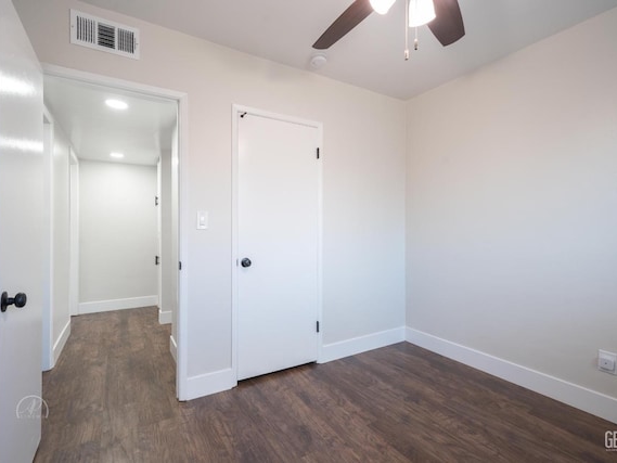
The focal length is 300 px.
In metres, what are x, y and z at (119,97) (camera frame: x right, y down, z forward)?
(-1.52, -1.08, 2.36)

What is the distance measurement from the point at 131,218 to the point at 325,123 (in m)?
3.67

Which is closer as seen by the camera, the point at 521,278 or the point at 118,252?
the point at 521,278

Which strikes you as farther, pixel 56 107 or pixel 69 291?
pixel 69 291

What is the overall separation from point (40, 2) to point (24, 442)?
7.73 ft

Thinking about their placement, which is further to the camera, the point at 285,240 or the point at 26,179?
the point at 285,240

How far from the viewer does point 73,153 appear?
3870 millimetres

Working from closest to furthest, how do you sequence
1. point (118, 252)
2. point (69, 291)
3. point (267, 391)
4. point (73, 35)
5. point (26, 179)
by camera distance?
point (26, 179) < point (73, 35) < point (267, 391) < point (69, 291) < point (118, 252)

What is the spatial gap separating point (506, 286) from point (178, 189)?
272cm

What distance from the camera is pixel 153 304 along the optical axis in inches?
191

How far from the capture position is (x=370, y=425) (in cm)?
189

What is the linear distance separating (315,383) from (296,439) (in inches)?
25.7

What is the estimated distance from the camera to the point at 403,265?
11.0 feet

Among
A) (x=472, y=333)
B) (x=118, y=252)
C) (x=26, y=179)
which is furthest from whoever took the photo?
(x=118, y=252)

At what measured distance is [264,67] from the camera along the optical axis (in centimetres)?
244

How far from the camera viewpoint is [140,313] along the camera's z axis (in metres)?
4.32

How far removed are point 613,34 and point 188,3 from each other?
2.70m

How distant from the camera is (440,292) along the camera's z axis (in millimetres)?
2999

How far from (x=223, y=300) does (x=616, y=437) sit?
261 cm

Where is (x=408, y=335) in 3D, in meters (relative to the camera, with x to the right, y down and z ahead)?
(1.09, 1.15, 3.32)

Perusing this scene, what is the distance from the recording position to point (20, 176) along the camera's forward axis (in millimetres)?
1287

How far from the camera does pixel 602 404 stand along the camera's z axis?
2004mm

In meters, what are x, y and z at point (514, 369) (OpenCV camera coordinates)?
(1.65, 1.10, 2.44)
